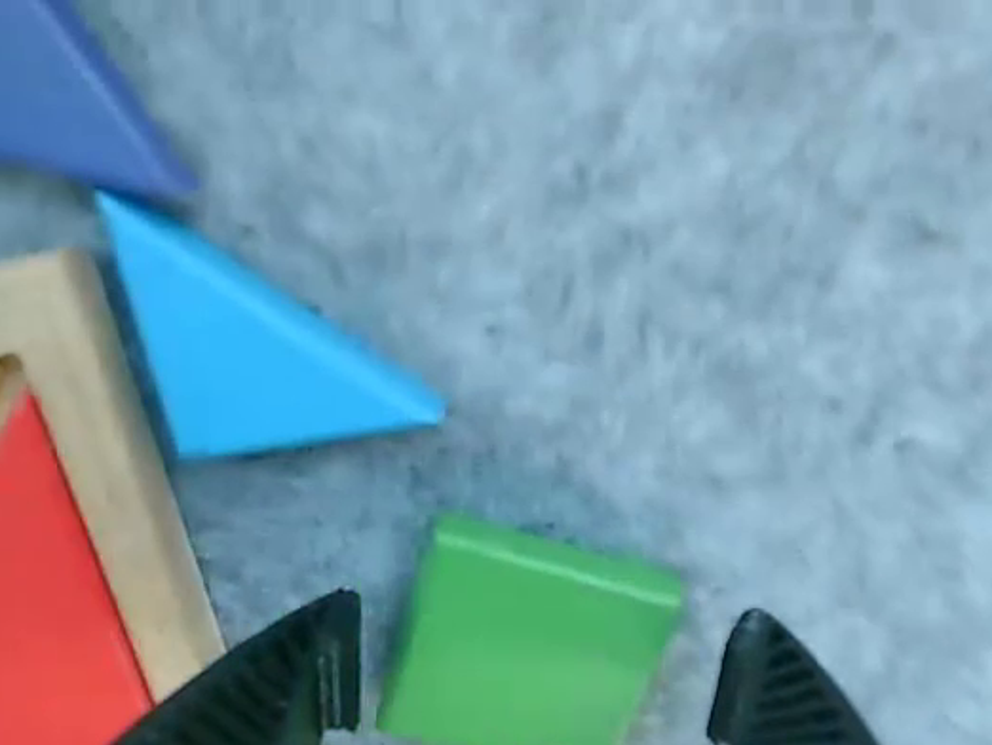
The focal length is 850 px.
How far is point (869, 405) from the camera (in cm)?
11.3
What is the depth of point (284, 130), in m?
0.102
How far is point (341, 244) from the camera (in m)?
0.107
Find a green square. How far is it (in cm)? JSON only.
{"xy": [533, 645], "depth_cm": 11.5}
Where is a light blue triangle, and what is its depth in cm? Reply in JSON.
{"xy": [249, 360], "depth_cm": 10.3}
